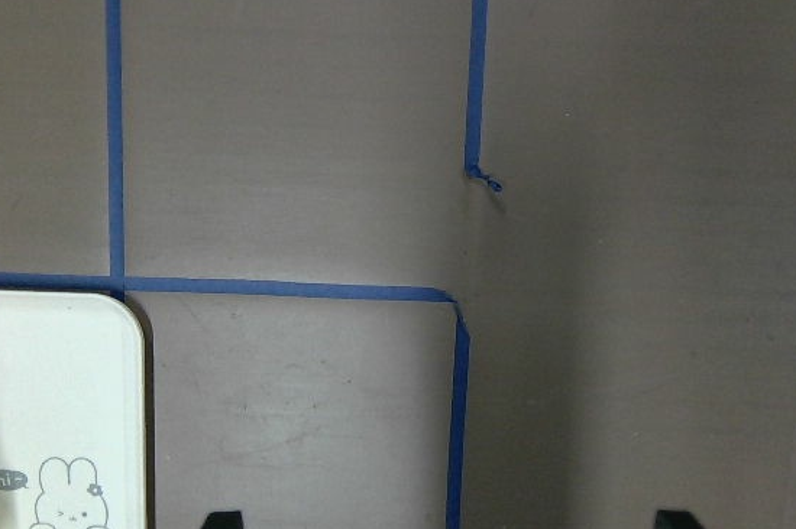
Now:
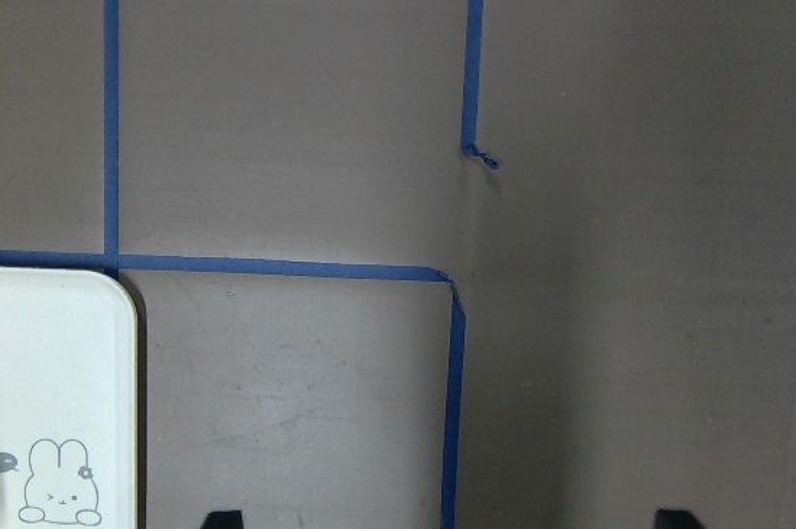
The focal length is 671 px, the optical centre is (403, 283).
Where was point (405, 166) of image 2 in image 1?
[409, 188]
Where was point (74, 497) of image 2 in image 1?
[84, 514]
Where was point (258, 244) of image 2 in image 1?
[263, 266]
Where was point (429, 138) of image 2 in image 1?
[432, 159]
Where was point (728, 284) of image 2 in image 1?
[731, 302]
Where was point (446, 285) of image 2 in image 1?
[450, 305]
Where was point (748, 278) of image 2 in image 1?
[751, 297]
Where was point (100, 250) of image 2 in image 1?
[106, 273]
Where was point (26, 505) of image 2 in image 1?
[37, 521]
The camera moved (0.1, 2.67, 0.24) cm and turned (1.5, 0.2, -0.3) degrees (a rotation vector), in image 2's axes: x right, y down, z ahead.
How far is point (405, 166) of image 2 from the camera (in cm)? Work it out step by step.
Same point in image 1: (409, 188)
Lens distortion: small
Without the rotation = (409, 188) rotated by (-1.5, -0.2, 0.3) degrees = (407, 206)
Disparity in y = 206 - 166 = 40 px
Pixels from centre = 206 - 283 = -77 px
Depth = (focal length * move down - pixels from centre * move ahead) / disparity = (671 * 2.67 - (-77) * 0.24) / 40 = (1791.57 - (-18.48)) / 40 = 1810.05 / 40 = 45.3 cm
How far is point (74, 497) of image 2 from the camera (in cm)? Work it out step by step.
Same point in image 1: (84, 514)
Lens distortion: small
Without the rotation = (84, 514) rotated by (-1.5, -0.2, 0.3) degrees = (77, 533)
Disparity in y = 533 - 497 = 36 px
Pixels from centre = 533 - 283 = 250 px
Depth = (focal length * move down - pixels from centre * move ahead) / disparity = (671 * 2.67 - 250 * 0.24) / 36 = (1791.57 - 60) / 36 = 1731.57 / 36 = 48.1 cm
